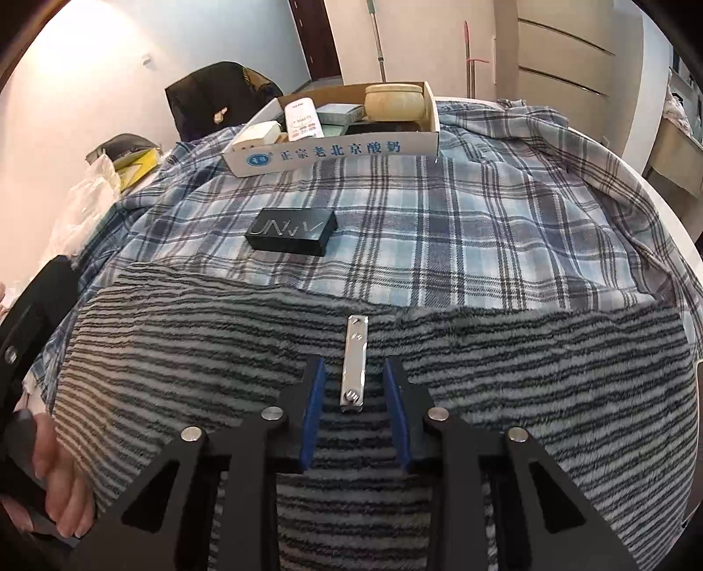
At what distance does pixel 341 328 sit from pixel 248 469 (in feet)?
0.30

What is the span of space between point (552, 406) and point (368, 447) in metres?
0.08

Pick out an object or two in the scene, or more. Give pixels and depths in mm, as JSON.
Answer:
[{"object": "grey striped towel", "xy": [219, 351], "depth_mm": 124}, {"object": "small silver metal clip", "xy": [354, 362], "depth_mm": 124}, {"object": "plaid cloth", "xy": [483, 211], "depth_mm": 190}, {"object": "black box", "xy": [291, 231], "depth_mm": 191}]

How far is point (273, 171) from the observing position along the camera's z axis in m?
0.28

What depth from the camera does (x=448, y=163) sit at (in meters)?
0.21

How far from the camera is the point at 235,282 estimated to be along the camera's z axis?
18.6 cm

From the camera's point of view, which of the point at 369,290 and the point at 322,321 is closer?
the point at 322,321

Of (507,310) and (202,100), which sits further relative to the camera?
(202,100)

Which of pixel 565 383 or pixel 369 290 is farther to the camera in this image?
pixel 369 290

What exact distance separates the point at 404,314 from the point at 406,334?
0.038 feet

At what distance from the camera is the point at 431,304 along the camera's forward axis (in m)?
0.16

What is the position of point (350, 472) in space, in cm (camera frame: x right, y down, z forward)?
(0.0, 7.1, 9.0)

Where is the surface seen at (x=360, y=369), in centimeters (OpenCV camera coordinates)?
(0.5, 3.5, 12.2)

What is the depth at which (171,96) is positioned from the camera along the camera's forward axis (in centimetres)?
93.6

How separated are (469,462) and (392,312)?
9.5cm

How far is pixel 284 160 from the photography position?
0.26m

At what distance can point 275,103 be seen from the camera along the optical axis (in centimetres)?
33.9

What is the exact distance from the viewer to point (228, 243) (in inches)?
8.87
